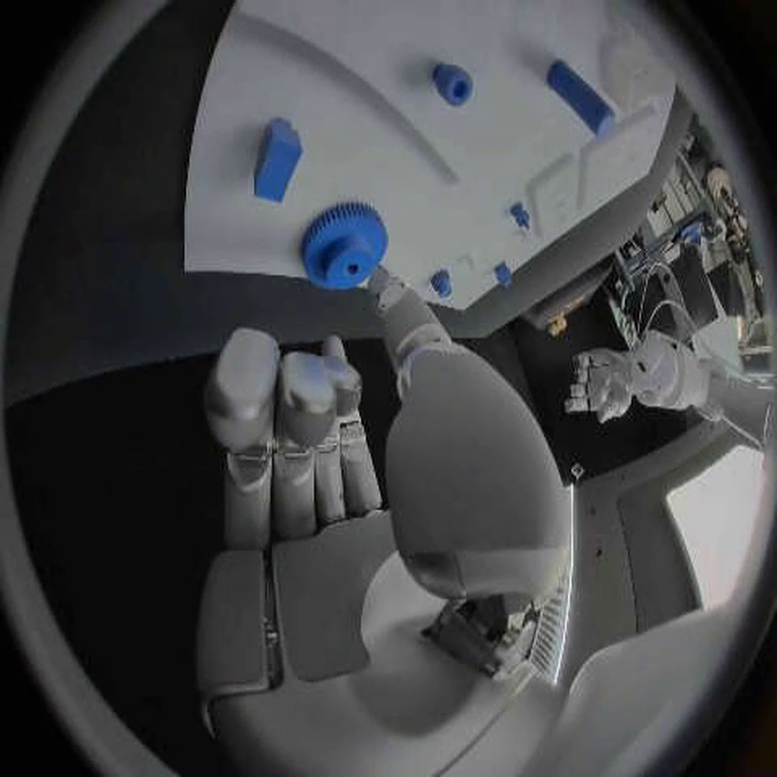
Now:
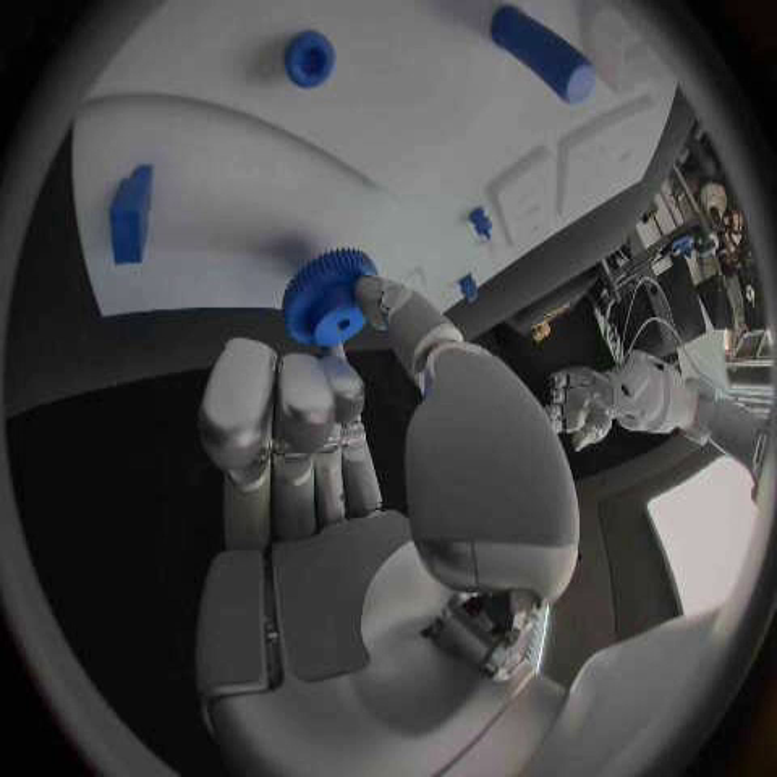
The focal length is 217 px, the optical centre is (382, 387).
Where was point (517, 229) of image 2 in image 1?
[546, 222]
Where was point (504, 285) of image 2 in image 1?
[530, 274]
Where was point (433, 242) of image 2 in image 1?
[481, 231]
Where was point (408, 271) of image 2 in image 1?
[458, 256]
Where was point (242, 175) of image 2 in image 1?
[357, 155]
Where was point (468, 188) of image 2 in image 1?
[512, 186]
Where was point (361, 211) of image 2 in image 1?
[435, 200]
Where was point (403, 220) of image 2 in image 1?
[463, 211]
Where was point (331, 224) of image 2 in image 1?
[411, 209]
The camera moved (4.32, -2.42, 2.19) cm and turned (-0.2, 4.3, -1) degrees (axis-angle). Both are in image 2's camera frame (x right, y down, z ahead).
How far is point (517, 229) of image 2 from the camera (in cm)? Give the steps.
Match in image 1: (546, 222)
Lens distortion: too large to triangulate
Depth by eye ≈ 16.8 cm
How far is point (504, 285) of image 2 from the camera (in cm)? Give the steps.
Match in image 1: (530, 274)
Lens distortion: too large to triangulate
Depth by eye ≈ 34.7 cm
